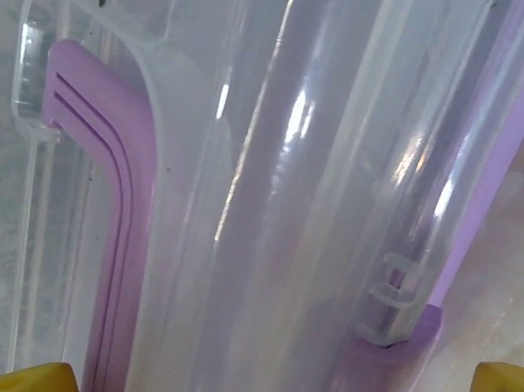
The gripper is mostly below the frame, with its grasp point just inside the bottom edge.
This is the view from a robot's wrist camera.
**Question:** How far must I push the gripper forward so the fingertips line up with the purple handle at pixel (88, 102)?
a. 0.9 inches
b. 4.1 inches
c. 1.9 inches
**Answer:** a

**Question:** alignment move for the purple handle at pixel (88, 102)?
a. 1.6 inches right, 2.3 inches up
b. 1.6 inches right, 2.3 inches down
c. 1.6 inches left, 2.3 inches down
d. 1.6 inches left, 2.3 inches up
**Answer:** d

